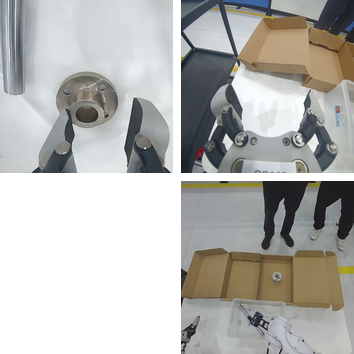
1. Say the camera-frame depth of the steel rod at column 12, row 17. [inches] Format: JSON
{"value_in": 4.3}
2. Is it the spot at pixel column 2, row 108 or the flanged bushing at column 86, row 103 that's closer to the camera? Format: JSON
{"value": "flanged bushing at column 86, row 103"}
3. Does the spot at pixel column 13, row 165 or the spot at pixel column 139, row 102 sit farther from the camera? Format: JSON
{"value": "spot at pixel column 13, row 165"}
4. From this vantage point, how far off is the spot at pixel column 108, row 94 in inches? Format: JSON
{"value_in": 5.2}
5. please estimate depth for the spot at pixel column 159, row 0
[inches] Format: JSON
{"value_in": 4.2}
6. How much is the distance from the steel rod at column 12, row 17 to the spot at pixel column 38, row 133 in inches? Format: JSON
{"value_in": 4.7}
